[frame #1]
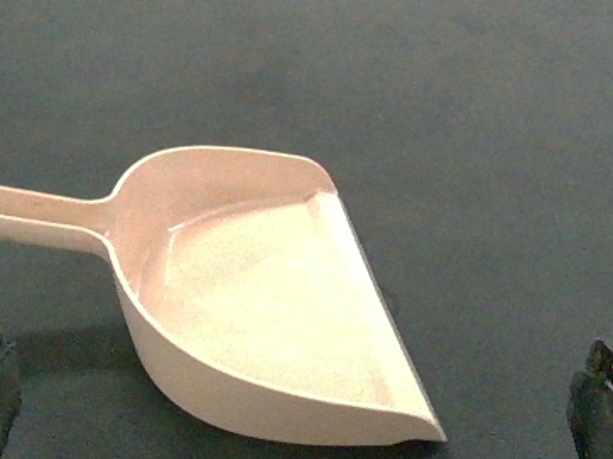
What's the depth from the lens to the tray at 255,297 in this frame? 16.6 in
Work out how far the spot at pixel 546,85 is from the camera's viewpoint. 30.6 in
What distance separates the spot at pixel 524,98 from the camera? 29.1 in
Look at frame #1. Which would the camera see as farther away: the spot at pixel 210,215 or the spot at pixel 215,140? the spot at pixel 215,140
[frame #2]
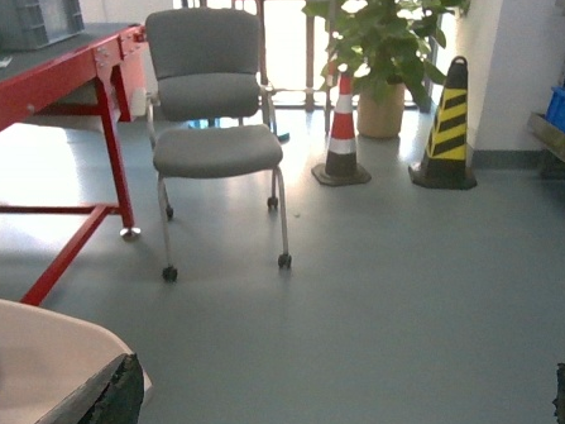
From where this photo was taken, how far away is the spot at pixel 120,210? 86.1 in
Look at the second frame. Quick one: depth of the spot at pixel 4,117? 51.8 in
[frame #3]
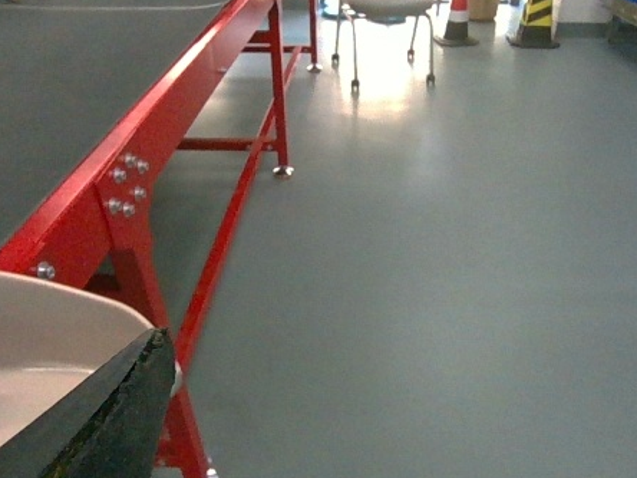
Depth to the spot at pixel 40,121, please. 33.9 in
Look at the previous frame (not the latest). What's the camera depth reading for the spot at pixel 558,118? 95.6 in
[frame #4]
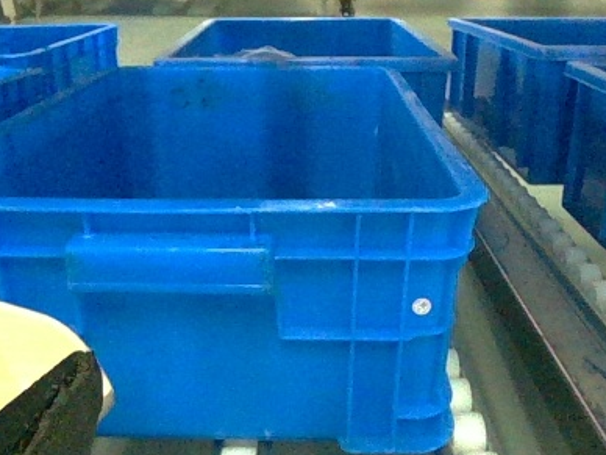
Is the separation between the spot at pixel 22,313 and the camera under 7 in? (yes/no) no
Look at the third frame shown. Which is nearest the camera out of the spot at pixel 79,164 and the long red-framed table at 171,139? the spot at pixel 79,164
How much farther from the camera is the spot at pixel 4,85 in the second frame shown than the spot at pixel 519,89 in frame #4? 20.1 in
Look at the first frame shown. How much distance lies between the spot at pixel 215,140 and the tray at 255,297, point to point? 8.4 in
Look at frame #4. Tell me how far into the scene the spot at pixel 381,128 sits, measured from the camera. 27.0 in
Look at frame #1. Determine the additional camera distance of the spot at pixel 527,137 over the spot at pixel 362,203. 5.0 in
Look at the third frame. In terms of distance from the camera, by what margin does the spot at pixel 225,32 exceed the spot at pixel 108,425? 46.0 in
